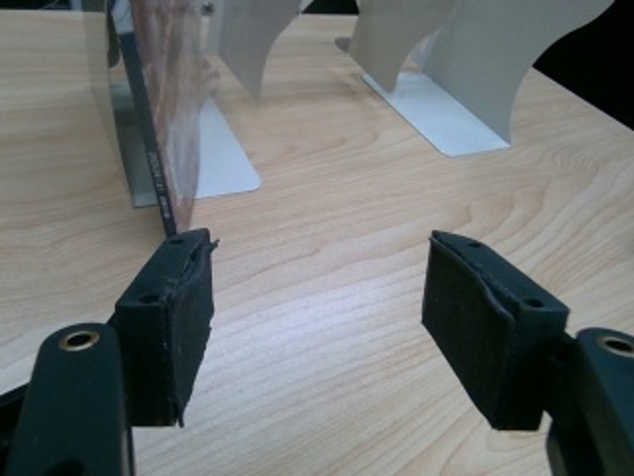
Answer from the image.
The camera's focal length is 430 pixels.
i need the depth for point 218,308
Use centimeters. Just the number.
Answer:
20.9
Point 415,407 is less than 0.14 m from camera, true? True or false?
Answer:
false
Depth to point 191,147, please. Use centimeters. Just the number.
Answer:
25.9
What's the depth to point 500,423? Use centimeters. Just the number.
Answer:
7.7
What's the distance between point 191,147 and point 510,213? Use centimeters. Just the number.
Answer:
23.9
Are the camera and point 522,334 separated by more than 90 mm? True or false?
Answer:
false
